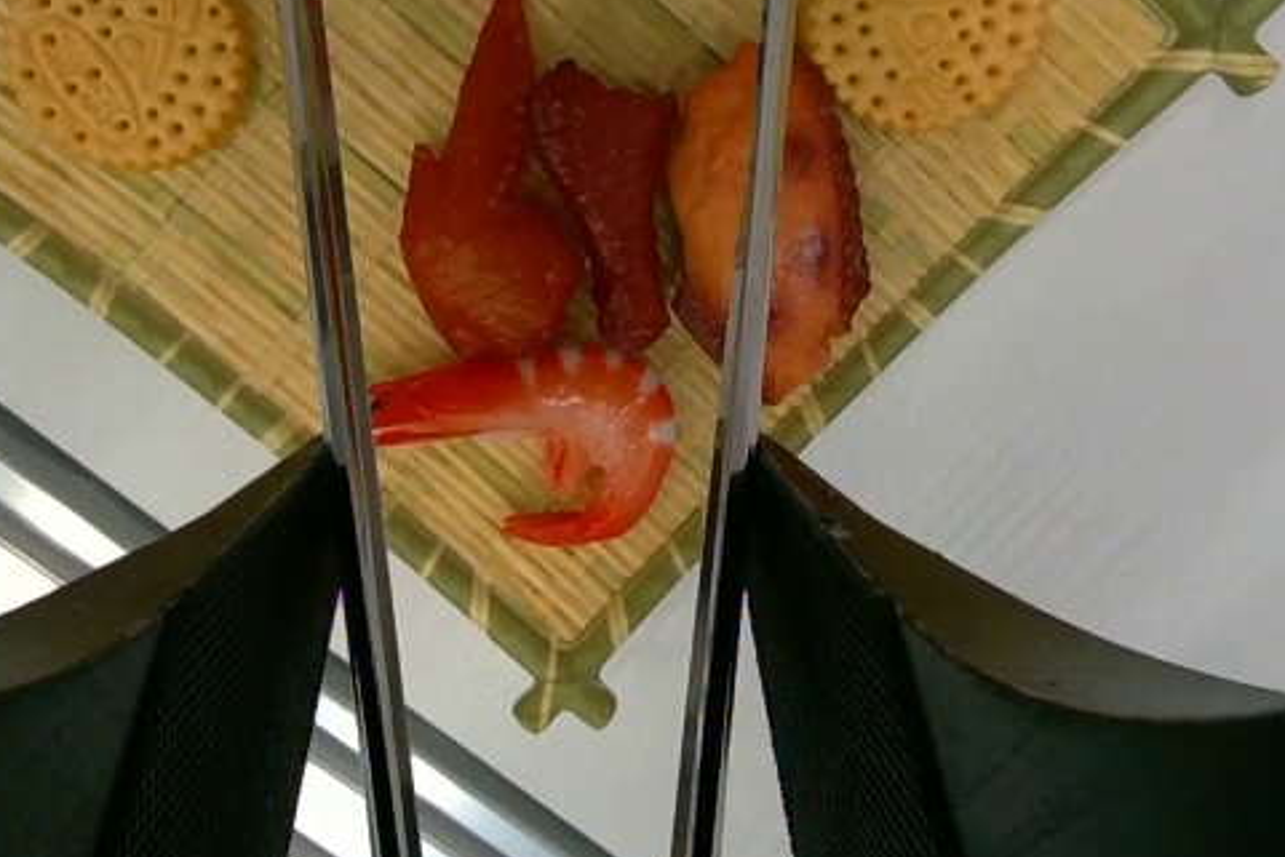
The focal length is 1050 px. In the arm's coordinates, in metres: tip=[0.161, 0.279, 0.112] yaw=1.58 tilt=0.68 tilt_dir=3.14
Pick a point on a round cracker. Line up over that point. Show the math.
Round cracker: pixel (126, 38)
Going straight down, the gripper lands at: (537, 330)
Error right in the image ~ -0.084 m
Error up in the image ~ 0.060 m
Image right, in the arm's axes = (cos(yaw), sin(yaw)) = (cos(1.58), sin(1.58)) = (-0.009, 1.000)
Image up, in the arm's axes = (-sin(yaw), cos(yaw)) = (-1.000, -0.009)
Move = error right * image right + error up * image up = -0.084 * (-0.009, 1.000) + 0.060 * (-1.000, -0.009) = (-0.059, -0.085) m
New position = tip + move = (0.161, 0.279) + (-0.059, -0.085) = (0.102, 0.194) m
Distance to move = sqrt((-0.059)**2 + (-0.085)**2) = 0.103 m
Already lined up (within 0.02 m)? 0.103 >= 0.02, so no
